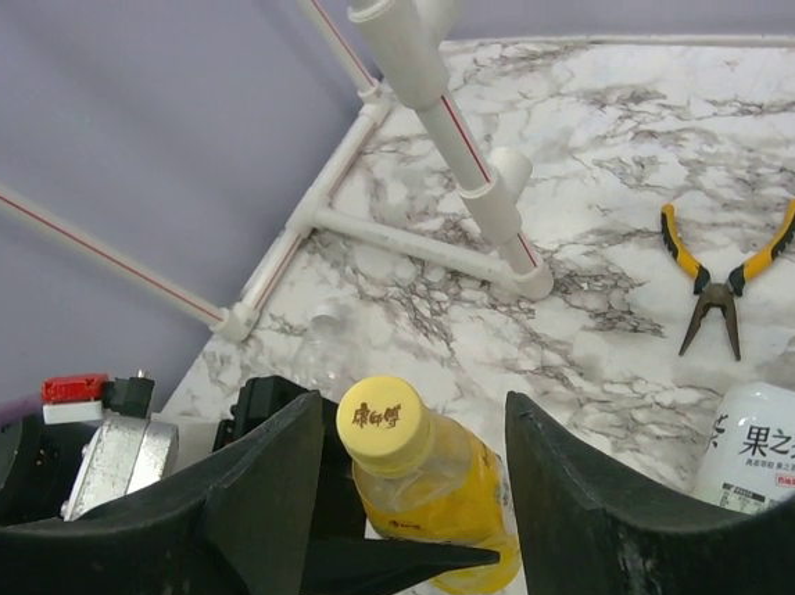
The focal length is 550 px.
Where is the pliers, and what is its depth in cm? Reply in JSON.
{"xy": [716, 294], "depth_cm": 45.2}
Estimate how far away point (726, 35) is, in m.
0.575
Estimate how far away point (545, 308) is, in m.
0.535
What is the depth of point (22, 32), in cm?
53.7
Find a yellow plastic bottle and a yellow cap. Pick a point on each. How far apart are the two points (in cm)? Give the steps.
Yellow plastic bottle: pixel (433, 486), depth ≈ 21.0 cm
Yellow cap: pixel (383, 422), depth ≈ 17.7 cm
Offset across the image ≈ 3.4 cm
Depth offset = 21.0 - 17.7 = 3.3 cm
Total distance = √(offset across the image² + depth offset²) = √(3.4² + 3.3²) = 4.7 cm
